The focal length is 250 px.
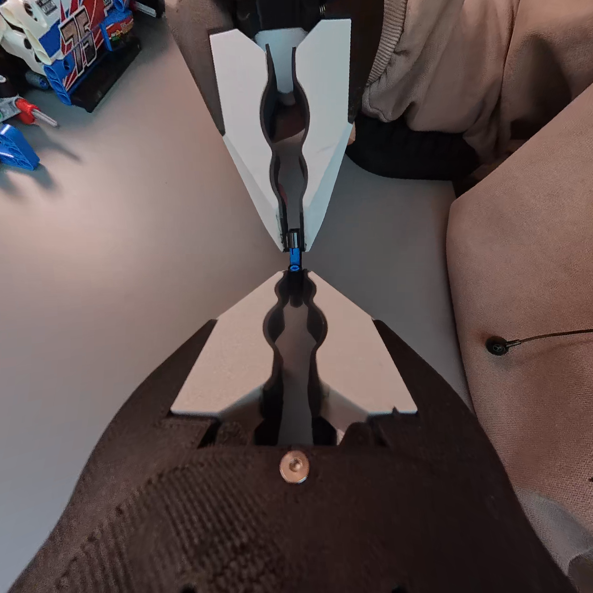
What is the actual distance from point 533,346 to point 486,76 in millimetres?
251

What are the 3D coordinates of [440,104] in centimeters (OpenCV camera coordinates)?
(14.2, -18.9, 24.5)

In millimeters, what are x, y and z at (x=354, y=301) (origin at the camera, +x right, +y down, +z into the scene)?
(44, 4, 188)

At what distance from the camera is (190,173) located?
0.618 ft

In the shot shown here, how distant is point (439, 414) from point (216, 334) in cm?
7.2

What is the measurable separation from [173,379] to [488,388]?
0.205 meters

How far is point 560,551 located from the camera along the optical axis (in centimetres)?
14.5

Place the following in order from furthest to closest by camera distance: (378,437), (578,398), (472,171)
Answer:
(472,171) > (578,398) > (378,437)

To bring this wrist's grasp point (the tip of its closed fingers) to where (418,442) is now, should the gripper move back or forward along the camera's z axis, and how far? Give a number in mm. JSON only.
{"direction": "back", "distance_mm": 95}

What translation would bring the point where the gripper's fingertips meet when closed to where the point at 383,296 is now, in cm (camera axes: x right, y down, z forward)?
(6.9, 1.5, 4.5)

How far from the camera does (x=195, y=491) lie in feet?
0.153

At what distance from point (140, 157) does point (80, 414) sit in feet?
0.558

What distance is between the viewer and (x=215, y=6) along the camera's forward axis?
11.1 cm

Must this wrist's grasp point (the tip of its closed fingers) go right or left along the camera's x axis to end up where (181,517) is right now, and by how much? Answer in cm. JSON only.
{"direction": "left", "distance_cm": 2.0}

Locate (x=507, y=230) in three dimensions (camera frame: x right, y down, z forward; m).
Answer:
(0.163, -0.051, 0.192)

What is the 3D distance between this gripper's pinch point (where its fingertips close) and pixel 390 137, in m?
0.198

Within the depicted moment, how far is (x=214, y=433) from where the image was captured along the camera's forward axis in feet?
0.201

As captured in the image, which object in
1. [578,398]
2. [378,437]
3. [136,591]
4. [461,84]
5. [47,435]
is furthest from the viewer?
[461,84]

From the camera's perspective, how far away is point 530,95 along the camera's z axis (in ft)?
0.750

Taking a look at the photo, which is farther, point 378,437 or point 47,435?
point 47,435

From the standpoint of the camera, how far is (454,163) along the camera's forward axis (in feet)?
0.900

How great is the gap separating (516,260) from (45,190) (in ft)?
1.045

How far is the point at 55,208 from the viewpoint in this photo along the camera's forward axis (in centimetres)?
15.1

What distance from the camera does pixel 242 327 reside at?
9.2 centimetres

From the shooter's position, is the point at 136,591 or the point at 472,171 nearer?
the point at 136,591

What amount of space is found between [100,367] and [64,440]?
3.3cm

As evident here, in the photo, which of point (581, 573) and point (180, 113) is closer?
point (581, 573)
